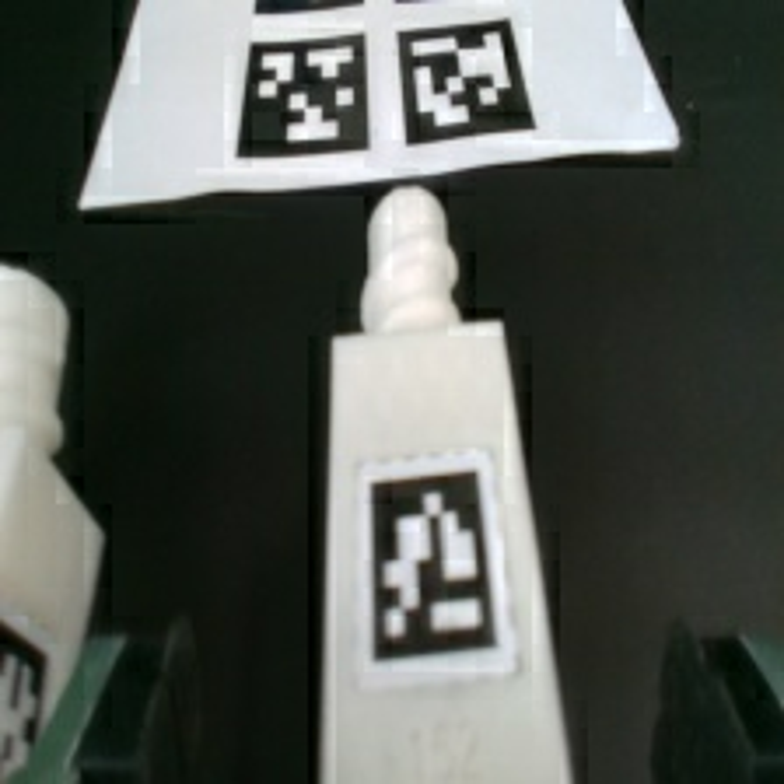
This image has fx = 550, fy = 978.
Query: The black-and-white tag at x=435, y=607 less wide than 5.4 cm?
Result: Yep
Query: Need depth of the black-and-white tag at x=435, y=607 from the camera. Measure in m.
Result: Approximately 0.088 m.
